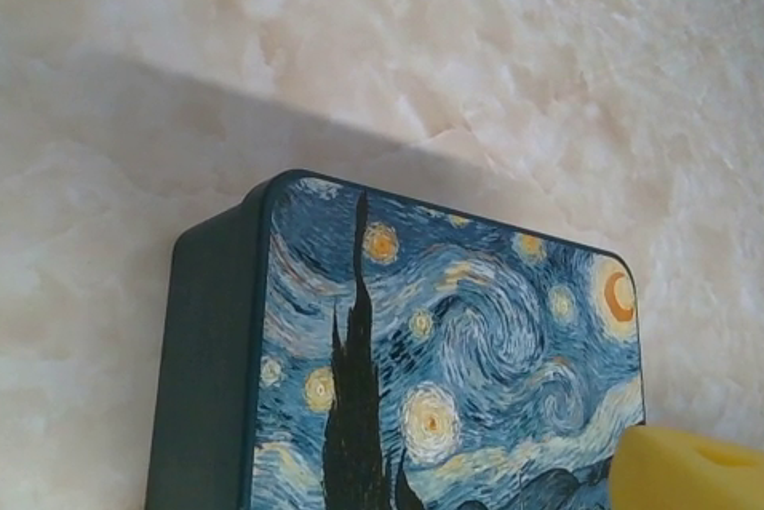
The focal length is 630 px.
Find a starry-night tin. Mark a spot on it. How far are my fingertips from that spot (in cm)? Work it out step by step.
Where the fingertips would meet: at (300, 453), depth: about 9.4 cm
Starry-night tin: at (398, 395), depth: about 18.1 cm
Forward = object depth - fingertip depth = 18.1 - 9.4 = 8.7 cm
Right of the fingertips: about 2.9 cm
Down from the fingertips: about 1.5 cm
Straight-line distance = sqrt(forward^2 + right^2 + down^2) = sqrt(8.7^2 + 2.9^2 + 1.5^2) = 9.3 cm
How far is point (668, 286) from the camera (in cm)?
40.8
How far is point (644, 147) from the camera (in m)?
0.43
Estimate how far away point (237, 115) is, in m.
0.26
